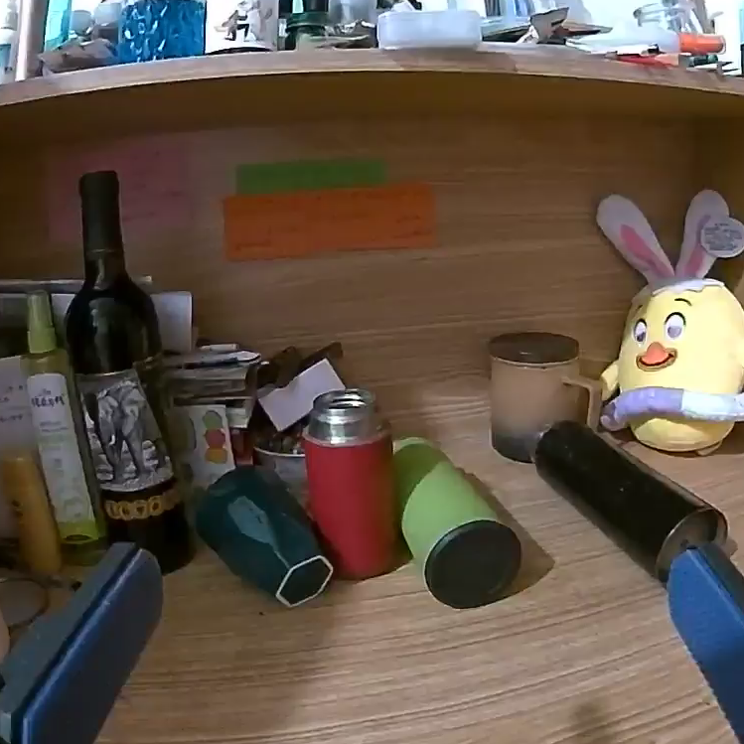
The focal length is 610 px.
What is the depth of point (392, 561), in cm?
42.8
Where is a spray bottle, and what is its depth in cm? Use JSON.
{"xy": [60, 429], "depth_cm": 39.7}
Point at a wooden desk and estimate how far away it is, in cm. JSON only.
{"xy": [417, 727], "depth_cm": 28.1}
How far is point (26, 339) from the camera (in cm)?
41.6
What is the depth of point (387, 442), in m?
0.407
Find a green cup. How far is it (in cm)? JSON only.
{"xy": [452, 523], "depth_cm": 37.3}
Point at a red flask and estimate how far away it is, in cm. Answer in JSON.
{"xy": [350, 491], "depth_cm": 39.7}
